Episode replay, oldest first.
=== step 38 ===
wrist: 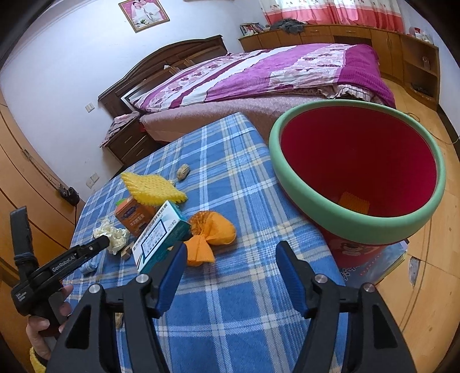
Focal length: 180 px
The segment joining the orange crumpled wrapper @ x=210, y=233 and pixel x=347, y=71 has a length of 64 centimetres.
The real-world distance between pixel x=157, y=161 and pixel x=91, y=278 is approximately 30 centimetres.
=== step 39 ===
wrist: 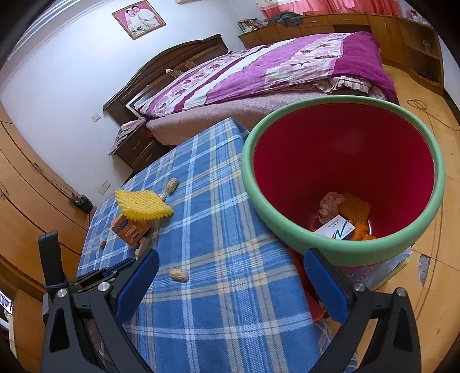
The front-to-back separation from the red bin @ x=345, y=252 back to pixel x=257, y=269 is 5 centimetres.
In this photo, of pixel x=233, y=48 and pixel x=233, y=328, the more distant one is pixel x=233, y=48.
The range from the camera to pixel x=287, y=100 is 52 centimetres.
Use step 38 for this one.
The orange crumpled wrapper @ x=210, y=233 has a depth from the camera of 18 centimetres.
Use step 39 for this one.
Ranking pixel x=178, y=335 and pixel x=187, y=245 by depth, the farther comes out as pixel x=187, y=245.
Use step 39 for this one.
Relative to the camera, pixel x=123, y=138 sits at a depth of 148 centimetres.
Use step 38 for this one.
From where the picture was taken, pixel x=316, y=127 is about 26 centimetres away.
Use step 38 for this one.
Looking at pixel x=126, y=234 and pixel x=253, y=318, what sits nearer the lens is pixel x=253, y=318.
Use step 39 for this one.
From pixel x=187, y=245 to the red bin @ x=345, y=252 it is 18 centimetres.
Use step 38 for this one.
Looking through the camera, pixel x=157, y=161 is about 39 centimetres away.
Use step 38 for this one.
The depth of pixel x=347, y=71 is 37 centimetres.
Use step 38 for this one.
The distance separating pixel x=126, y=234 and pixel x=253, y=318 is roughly 23 centimetres.
